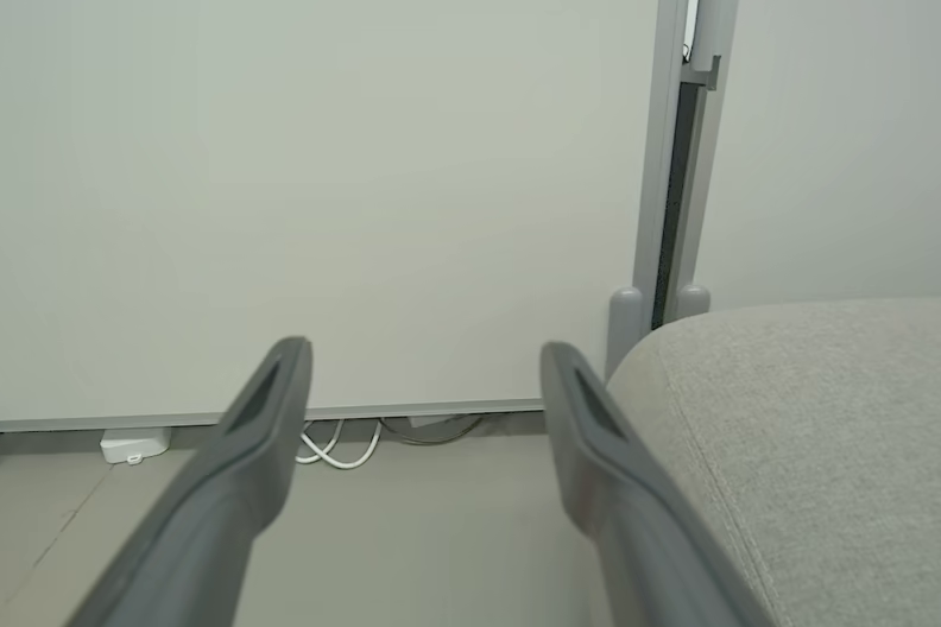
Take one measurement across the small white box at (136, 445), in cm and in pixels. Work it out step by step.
True size ≈ 9.6 cm
Endpoints: (101, 447), (169, 445)
Apparent size = √((169 − 101)² + (447 − 445)²) = 68 px
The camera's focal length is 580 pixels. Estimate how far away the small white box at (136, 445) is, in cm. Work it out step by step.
Distance from the camera = focal length × true size ÷ apparent size = 580 × 9.6 ÷ 68 = 81.9 cm
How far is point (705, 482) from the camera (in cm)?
30.7
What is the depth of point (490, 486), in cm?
76.8
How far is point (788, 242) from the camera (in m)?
0.672
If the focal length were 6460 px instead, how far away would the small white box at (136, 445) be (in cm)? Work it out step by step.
Distance from the camera = focal length × true size ÷ apparent size = 6460 × 9.6 ÷ 68 = 912.0 cm
